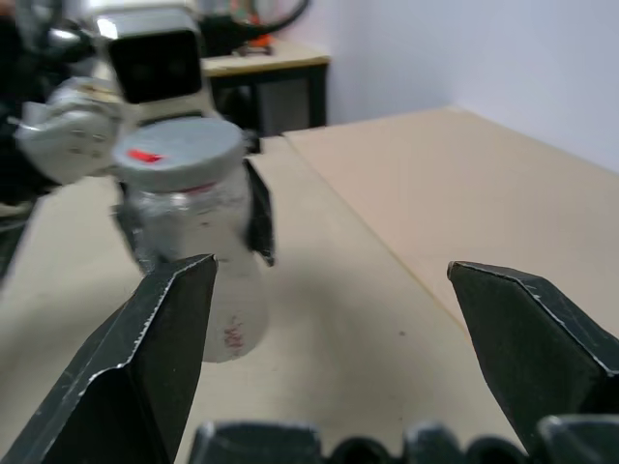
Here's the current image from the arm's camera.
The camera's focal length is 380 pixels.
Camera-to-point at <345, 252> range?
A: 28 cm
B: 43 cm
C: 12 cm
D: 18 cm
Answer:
B
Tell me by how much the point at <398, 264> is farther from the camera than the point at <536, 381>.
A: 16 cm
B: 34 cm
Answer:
B
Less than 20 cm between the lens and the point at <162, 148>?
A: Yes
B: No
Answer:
A
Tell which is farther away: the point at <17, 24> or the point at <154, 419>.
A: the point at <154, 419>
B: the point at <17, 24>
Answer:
B
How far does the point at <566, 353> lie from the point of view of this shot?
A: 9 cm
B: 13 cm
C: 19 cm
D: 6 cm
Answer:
D
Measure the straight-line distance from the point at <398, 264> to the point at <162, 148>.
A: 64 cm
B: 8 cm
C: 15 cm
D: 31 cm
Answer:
D
